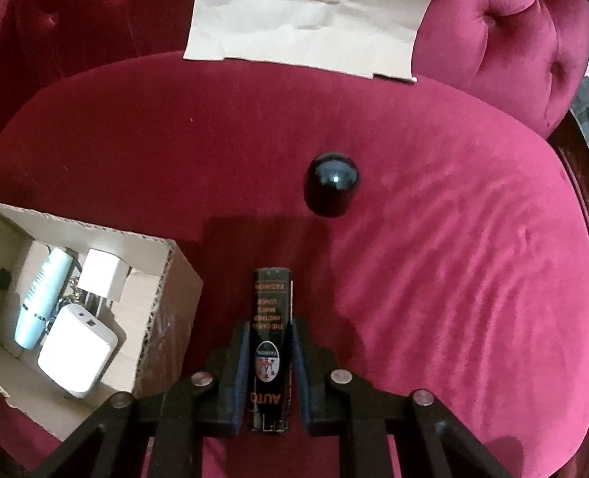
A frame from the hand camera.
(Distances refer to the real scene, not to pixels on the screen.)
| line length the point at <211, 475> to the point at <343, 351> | 5 inches. |
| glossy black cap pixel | <333, 184> |
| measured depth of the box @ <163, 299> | 4 inches. |
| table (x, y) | Table not found. |
